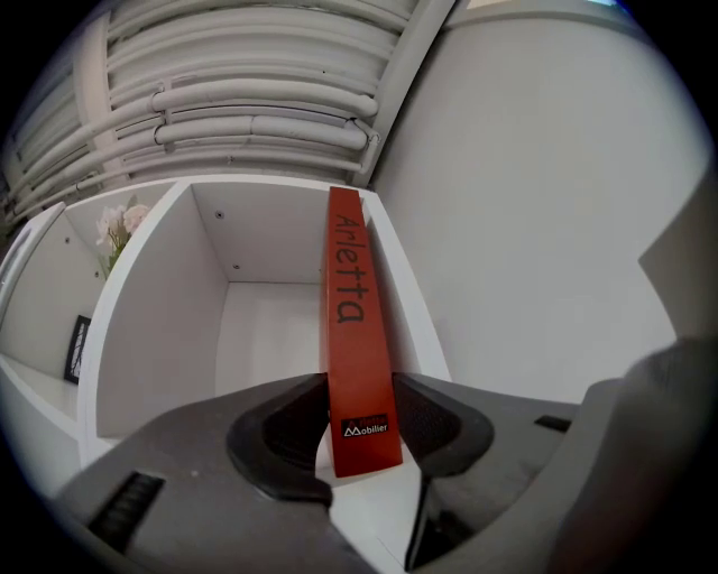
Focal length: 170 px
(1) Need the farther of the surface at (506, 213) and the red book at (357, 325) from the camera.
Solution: The surface at (506, 213), by depth.
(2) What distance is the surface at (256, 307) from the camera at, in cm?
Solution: The camera is 34.2 centimeters from the surface at (256, 307).
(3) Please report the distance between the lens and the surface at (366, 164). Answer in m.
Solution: Looks like 0.747 meters.
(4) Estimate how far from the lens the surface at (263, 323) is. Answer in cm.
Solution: It's roughly 33.1 centimeters from the lens.
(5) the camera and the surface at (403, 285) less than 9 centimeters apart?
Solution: No
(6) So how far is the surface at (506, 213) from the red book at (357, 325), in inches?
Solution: Roughly 18.8 inches.
